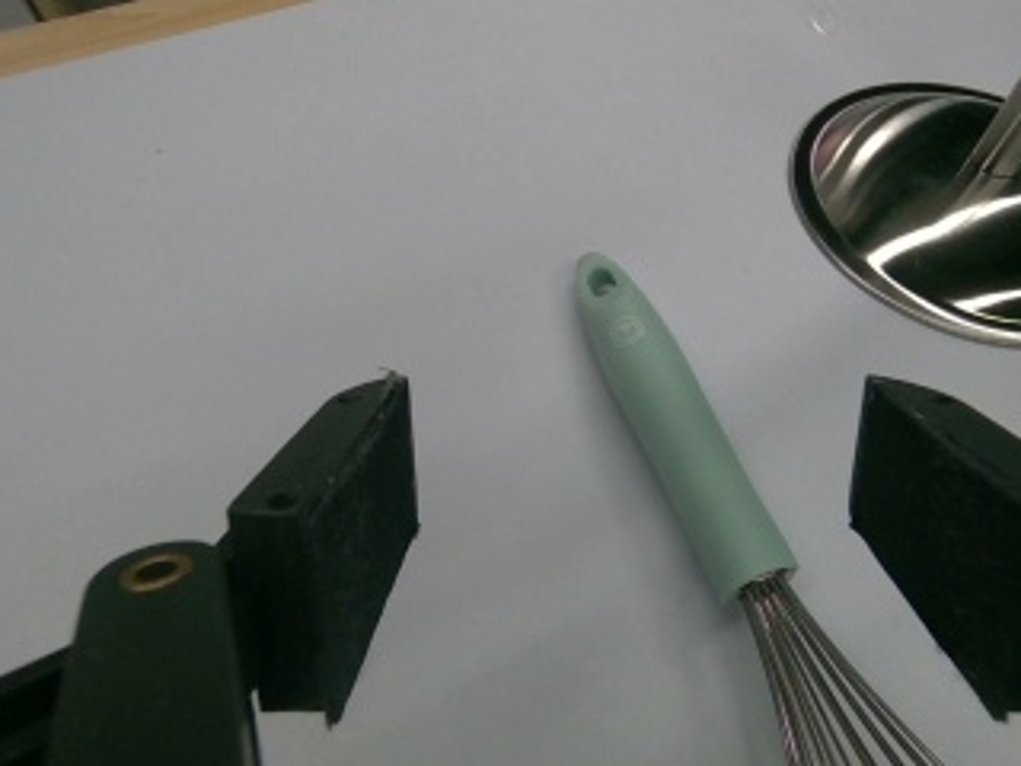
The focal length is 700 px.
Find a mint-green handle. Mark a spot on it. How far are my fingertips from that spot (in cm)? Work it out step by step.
Where the fingertips would meet: at (621, 429), depth: about 11.4 cm
Mint-green handle: at (738, 540), depth: about 17.8 cm
Ahead = object depth - fingertip depth = 17.8 - 11.4 = 6.4 cm
Right of the fingertips: about 3.6 cm
Down from the fingertips: about 3.3 cm
Total distance = sqrt(ahead^2 + right^2 + down^2) = sqrt(6.4^2 + 3.6^2 + 3.3^2) = 8.1 cm
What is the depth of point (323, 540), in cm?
7.1
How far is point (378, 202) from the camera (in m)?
0.272
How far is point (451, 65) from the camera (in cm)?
31.9
